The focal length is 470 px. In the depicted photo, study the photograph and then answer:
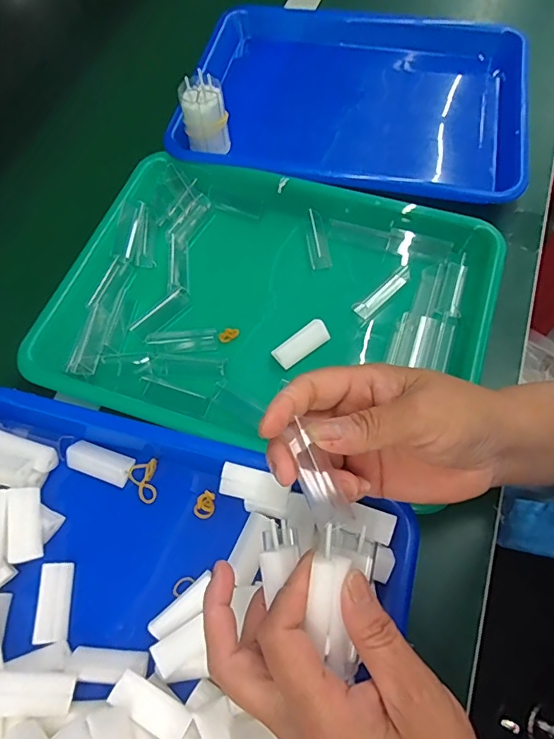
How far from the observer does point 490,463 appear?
243 millimetres

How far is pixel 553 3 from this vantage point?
582 mm

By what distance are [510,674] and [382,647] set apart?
129 millimetres

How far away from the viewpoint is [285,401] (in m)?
0.229

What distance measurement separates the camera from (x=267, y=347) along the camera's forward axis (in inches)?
15.09

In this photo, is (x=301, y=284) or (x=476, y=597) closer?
(x=476, y=597)

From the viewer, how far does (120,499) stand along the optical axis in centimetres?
33.5

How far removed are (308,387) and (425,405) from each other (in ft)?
0.189

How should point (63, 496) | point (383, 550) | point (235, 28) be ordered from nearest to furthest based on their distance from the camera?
point (383, 550) → point (63, 496) → point (235, 28)

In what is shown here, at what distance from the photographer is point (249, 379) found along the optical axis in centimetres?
36.5

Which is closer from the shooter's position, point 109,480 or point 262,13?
point 109,480

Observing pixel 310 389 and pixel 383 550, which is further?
pixel 383 550

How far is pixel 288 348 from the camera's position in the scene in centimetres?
37.3

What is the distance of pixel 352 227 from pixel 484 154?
176 millimetres

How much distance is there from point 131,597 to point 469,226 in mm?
381

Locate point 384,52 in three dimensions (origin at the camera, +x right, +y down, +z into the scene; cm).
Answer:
(11.8, -34.8, 52.2)

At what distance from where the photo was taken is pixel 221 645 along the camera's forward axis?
210 millimetres

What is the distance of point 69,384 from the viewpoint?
351 millimetres

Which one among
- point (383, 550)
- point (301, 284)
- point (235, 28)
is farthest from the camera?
point (235, 28)

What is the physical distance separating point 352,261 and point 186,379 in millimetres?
178

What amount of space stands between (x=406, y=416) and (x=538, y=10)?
631 mm

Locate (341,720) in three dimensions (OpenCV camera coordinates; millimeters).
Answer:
(24, 132, 178)

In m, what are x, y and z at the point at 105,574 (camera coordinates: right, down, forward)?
(-0.114, 0.136, 0.316)
